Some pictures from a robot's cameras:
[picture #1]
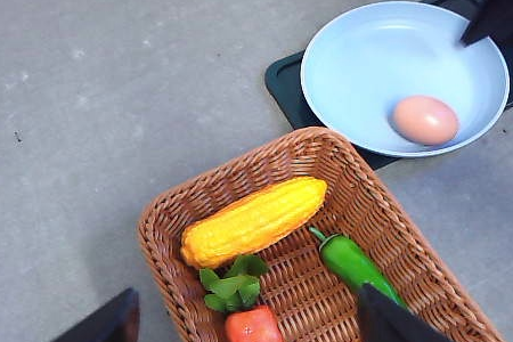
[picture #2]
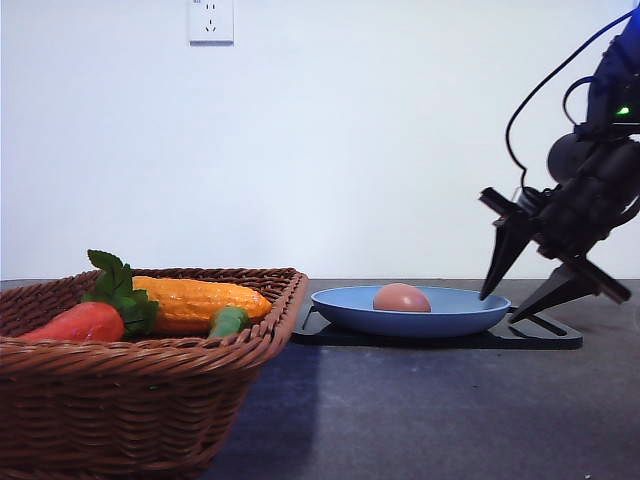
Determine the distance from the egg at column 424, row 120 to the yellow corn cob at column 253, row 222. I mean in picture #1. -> 19.2 centimetres
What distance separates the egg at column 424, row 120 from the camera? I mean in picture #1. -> 48.5 centimetres
